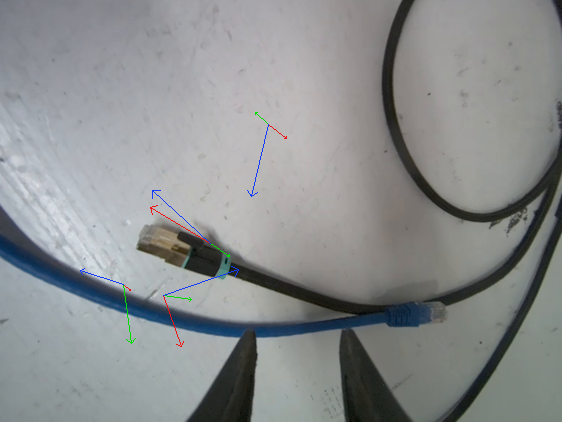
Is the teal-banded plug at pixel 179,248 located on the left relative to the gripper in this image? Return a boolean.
True
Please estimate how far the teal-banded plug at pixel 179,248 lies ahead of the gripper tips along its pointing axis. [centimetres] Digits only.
3.4
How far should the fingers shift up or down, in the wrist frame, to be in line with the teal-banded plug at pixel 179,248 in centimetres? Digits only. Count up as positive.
1.7
